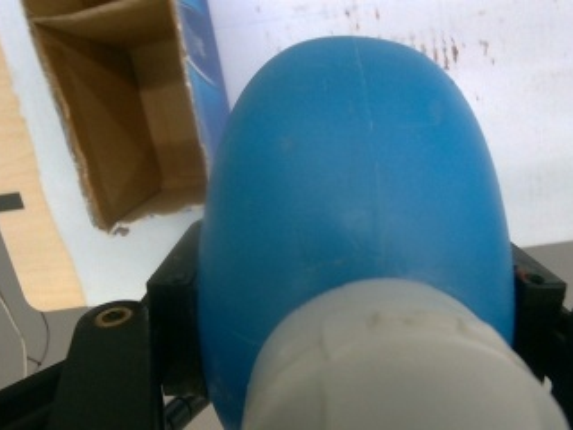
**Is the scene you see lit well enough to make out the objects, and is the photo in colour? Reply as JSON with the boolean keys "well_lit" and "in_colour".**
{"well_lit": true, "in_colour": true}

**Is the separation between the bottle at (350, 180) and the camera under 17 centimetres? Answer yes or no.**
Yes.

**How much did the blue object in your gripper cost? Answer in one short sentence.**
I can't tell its price from a photo.

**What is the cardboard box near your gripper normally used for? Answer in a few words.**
Holding or packaging things

